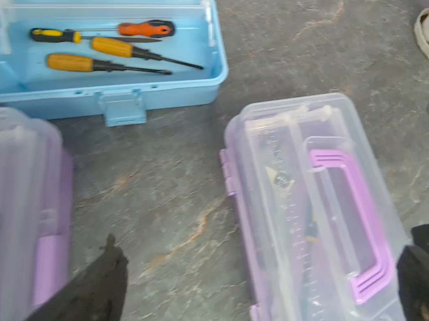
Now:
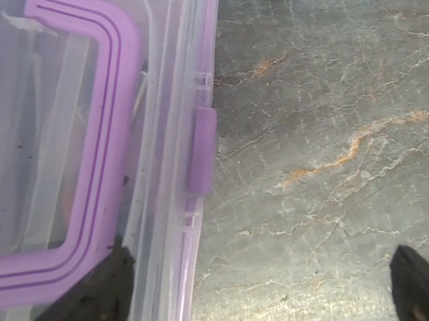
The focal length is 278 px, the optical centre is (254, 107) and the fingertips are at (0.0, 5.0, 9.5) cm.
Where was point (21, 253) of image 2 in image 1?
out of view
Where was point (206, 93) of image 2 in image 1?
[49, 224]
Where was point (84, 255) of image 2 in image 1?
out of view
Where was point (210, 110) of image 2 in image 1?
[50, 238]
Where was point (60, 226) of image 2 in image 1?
out of view
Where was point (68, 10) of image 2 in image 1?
out of view
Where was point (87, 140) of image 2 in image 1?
out of view
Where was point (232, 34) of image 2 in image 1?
[93, 163]
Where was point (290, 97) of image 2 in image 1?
[146, 199]
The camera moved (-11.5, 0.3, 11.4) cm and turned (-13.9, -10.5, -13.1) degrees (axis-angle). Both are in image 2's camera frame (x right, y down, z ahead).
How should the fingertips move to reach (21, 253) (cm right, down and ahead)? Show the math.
Match in image 1: out of view, so can't triangulate
Depth ≈ 11.3 cm
Right of the camera ≈ -9.5 cm
Down from the camera ≈ 5.6 cm
Offset = (right, down, depth) − fingertips = (-9.5, 5.6, 11.3) − (0.0, 5.0, 9.5) = (-9.5, 0.6, 1.8) cm
Is that point where the fingertips would close? no
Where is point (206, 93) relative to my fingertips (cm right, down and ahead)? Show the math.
Match in image 1: (49, 224)
Lens distortion: small
Without the rotation = (49, 224) rotated by (13.9, 10.5, 13.1) degrees = (116, 107)
Disparity in x = 116 − 206 = -90 px
Pixels from centre = 116 − 254 = -138 px
Depth = (focal length × move right − pixels from centre × move ahead) ÷ disparity = (278 × (-11.5) − (-138) × 11.4) ÷ (-90) = (-3197 − (-1573.2)) ÷ (-90) = -1623.8 ÷ (-90) = 18.0 cm
Right of the camera = (x − centre x) × depth ÷ focal length = (206 − 254) × 18.0 ÷ 278 = -3.1 cm
Down from the camera = (y − centre y) × depth ÷ focal length = (93 − 107) × 18.0 ÷ 278 = -0.9 cm
Offset = (right, down, depth) − fingertips = (-3.1, -0.9, 18.0) − (0.0, 5.0, 9.5) = (-3.1, -5.9, 8.5) cm
Is that point where the fingertips would close? no
